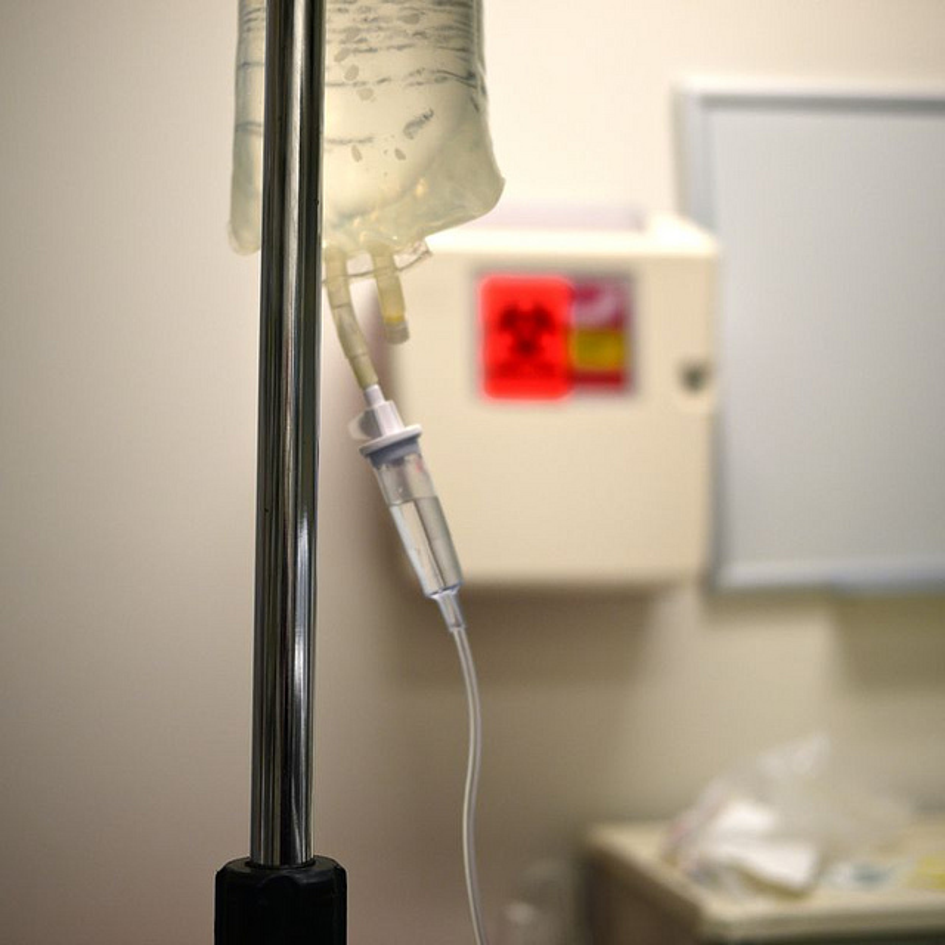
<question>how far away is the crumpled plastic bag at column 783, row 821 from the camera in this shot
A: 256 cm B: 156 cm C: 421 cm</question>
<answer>B</answer>
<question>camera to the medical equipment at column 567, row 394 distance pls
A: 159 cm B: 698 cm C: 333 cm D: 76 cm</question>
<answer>A</answer>
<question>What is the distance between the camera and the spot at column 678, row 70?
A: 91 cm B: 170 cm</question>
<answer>B</answer>
